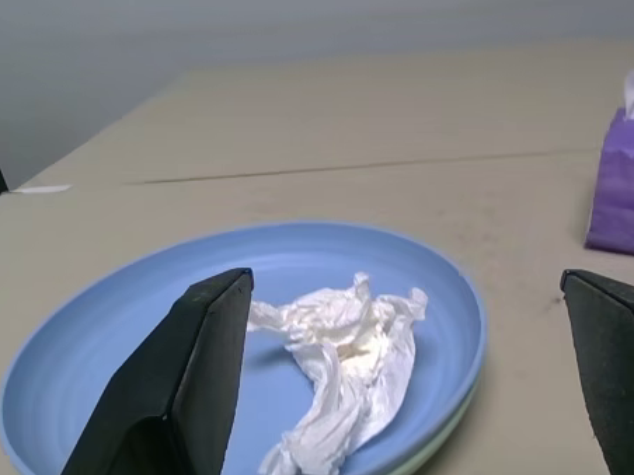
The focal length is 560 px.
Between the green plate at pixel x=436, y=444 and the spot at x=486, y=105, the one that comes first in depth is the green plate at pixel x=436, y=444.
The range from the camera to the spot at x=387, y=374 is 0.19 m.
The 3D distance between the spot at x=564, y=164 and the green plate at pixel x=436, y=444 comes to 0.33 m.
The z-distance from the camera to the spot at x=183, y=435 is 0.08 m.
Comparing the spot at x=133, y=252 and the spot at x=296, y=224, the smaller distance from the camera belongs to the spot at x=296, y=224.
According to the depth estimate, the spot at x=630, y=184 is 0.28 m from the camera.
